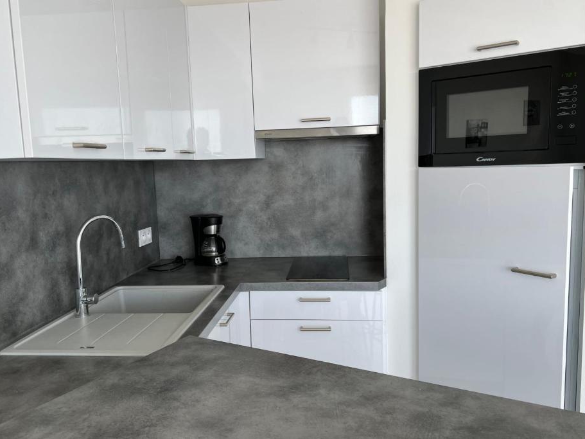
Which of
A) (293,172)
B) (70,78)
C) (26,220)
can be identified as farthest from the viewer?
(293,172)

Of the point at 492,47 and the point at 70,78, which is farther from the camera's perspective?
the point at 492,47

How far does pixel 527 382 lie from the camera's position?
202 centimetres

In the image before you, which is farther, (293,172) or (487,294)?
(293,172)

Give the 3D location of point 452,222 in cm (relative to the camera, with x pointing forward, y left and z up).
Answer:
(211, -71, -1)

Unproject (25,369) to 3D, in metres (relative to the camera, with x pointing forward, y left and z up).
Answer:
(1.37, 0.78, -0.44)

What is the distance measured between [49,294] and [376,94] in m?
1.77

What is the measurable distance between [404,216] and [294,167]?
88cm

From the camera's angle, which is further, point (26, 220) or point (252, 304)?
point (252, 304)

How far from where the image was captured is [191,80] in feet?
8.24

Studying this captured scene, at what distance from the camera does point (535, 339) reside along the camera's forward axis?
1.97 metres

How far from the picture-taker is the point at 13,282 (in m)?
1.62

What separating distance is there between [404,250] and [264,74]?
1154 millimetres

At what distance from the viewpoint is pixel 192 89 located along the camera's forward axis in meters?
2.52

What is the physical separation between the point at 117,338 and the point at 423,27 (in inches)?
69.7

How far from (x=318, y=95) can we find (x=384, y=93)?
419 mm

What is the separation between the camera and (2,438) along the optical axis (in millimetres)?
490

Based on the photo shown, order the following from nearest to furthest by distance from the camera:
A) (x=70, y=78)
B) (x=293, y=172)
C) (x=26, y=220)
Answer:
1. (x=70, y=78)
2. (x=26, y=220)
3. (x=293, y=172)

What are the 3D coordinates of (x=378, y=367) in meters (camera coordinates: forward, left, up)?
(2.37, -0.43, -0.74)

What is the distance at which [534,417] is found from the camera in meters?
0.50

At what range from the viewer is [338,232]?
2.92 meters

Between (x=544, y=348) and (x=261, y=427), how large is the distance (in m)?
1.83

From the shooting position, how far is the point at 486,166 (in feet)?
6.59
